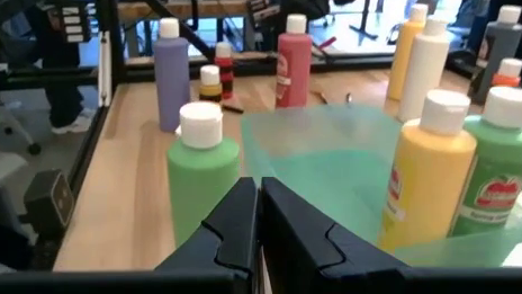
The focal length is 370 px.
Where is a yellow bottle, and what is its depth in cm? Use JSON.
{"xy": [437, 147], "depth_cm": 25.1}
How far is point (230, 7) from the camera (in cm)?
169.4
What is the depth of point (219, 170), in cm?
24.4
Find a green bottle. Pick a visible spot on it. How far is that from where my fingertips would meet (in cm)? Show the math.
Where the fingertips would meet: at (266, 195), depth ≈ 10.9 cm
Green bottle: at (204, 162), depth ≈ 24.2 cm
Ahead = object depth − fingertip depth = 24.2 − 10.9 = 13.3 cm
Right of the fingertips ≈ -2.8 cm
Down from the fingertips ≈ 0.1 cm
Distance = √(ahead² + right² + down²) = √(13.3² + (-2.8)² + 0.1²) = 13.6 cm
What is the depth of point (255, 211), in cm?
8.2
